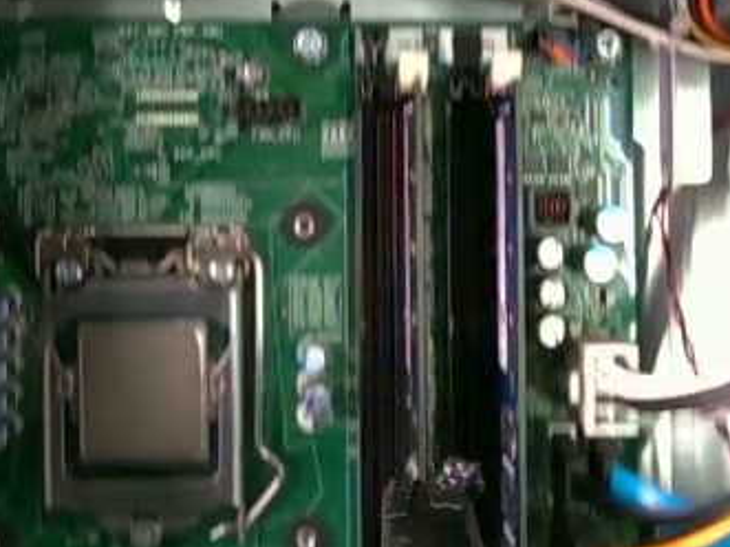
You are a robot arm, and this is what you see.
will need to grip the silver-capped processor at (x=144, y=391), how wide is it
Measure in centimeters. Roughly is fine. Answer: 3 cm
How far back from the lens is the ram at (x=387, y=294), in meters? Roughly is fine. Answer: 0.21 m
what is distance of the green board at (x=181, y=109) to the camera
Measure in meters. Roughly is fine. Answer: 0.21 m
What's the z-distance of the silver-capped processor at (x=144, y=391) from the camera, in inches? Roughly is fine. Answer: 8 in
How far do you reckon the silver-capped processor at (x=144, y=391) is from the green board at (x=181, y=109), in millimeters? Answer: 67 mm
